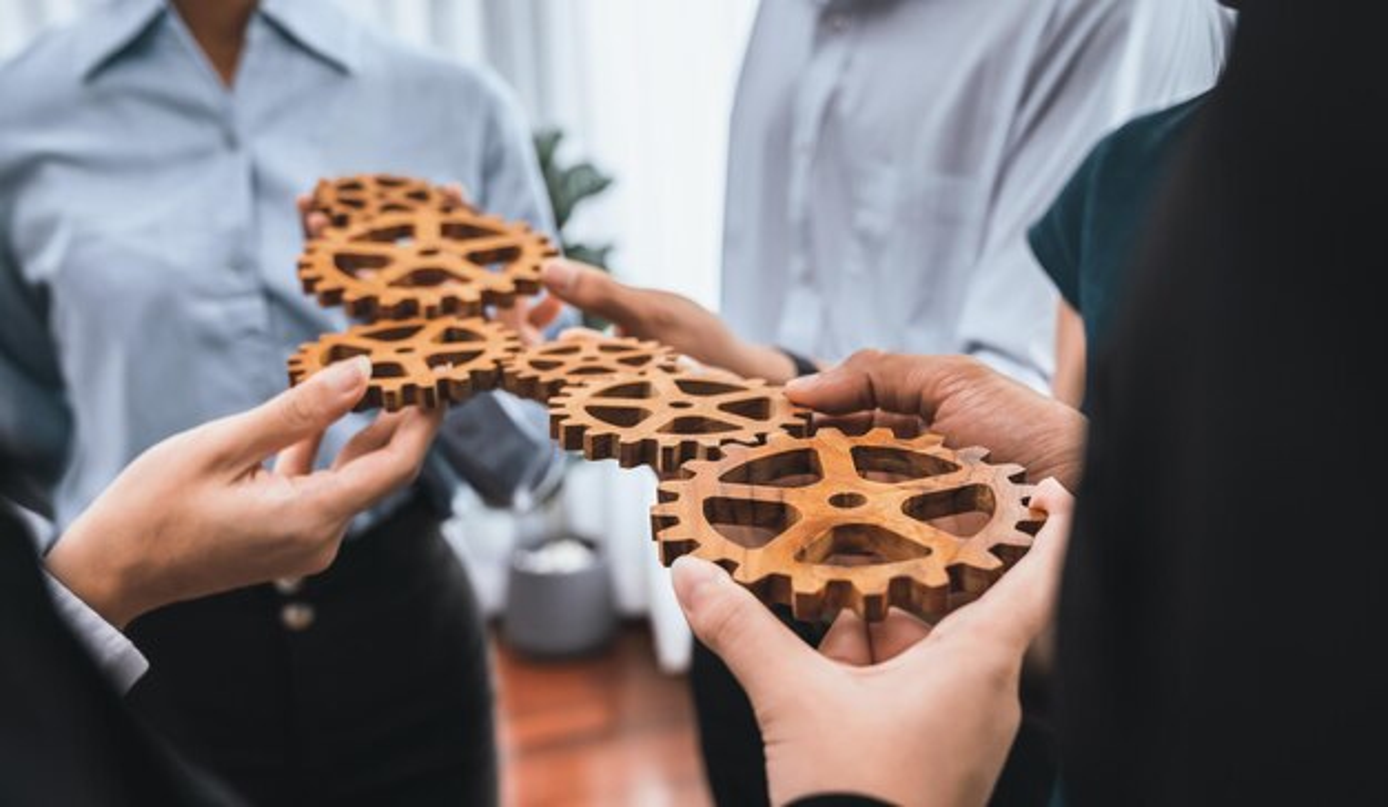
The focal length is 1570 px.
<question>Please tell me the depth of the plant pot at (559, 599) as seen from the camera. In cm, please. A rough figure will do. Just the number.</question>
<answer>250</answer>
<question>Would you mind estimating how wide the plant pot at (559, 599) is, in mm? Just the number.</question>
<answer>200</answer>
